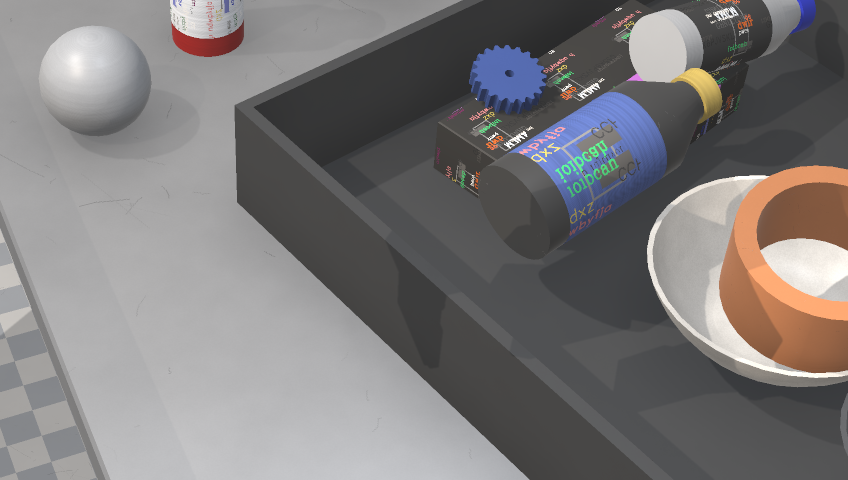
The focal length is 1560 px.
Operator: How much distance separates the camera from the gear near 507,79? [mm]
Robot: Roughly 935 mm.
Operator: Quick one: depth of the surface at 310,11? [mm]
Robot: Roughly 1063 mm.
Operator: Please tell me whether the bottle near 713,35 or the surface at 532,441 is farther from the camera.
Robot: The bottle near 713,35.
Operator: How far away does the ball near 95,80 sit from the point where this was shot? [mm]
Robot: Roughly 912 mm.
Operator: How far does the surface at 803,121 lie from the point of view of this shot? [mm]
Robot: Roughly 1008 mm.
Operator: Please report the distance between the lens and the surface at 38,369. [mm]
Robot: Roughly 1961 mm.
